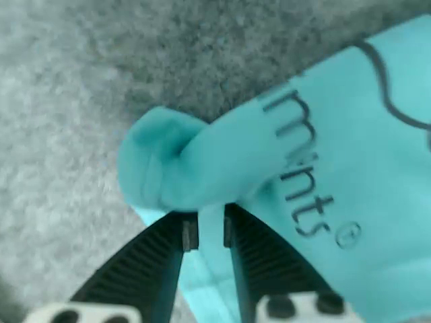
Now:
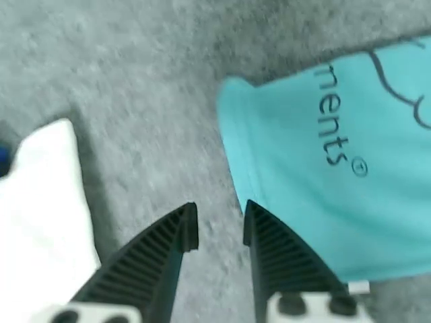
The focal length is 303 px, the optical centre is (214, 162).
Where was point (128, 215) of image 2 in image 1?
[24, 270]
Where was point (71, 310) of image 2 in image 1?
on the gripper
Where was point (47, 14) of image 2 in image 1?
out of view
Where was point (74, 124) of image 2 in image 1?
out of view
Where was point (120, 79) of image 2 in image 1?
out of view
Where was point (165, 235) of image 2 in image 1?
on the gripper
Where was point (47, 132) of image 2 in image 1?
out of view
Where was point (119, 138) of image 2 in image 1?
out of view
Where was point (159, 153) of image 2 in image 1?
[37, 185]
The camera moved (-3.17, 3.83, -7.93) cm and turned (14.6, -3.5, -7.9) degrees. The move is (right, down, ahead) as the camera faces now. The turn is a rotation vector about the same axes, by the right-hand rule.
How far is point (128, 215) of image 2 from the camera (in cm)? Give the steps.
In image 1: (24, 270)
Lens distortion: small
With the camera's turn undone = (24, 270) rotated by (-14.6, 3.5, 7.9) degrees = (9, 331)
Parallax in x = 9 - 128 = -119 px
Pixels from centre = 9 - 214 = -205 px
Depth = (focal length * move right - pixels from centre * move ahead) / parallax = (303 * (-3.17) - (-205) * (-7.93)) / (-119) = (-960.51 - 1625.65) / (-119) = -2586.16 / (-119) = 21.7 cm
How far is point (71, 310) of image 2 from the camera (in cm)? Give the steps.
In image 1: it moves with the camera, so can't triangulate
Depth: about 7.1 cm
